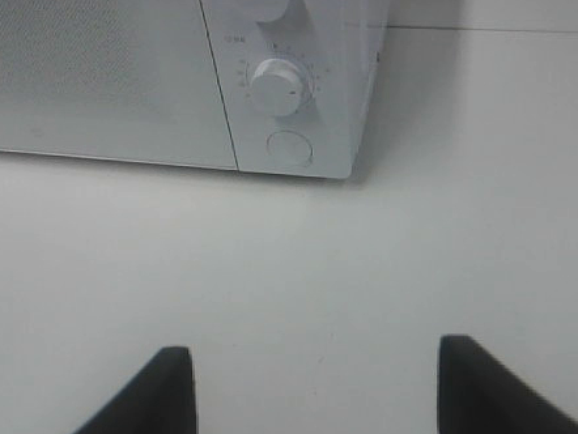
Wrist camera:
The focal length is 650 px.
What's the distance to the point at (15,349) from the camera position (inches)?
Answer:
17.9
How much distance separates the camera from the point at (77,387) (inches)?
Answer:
16.9
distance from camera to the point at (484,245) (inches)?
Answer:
18.8
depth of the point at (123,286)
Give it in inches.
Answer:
19.0
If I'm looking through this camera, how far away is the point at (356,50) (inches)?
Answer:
18.8
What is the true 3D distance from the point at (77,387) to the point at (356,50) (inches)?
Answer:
11.9
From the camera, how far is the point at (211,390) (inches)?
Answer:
16.4
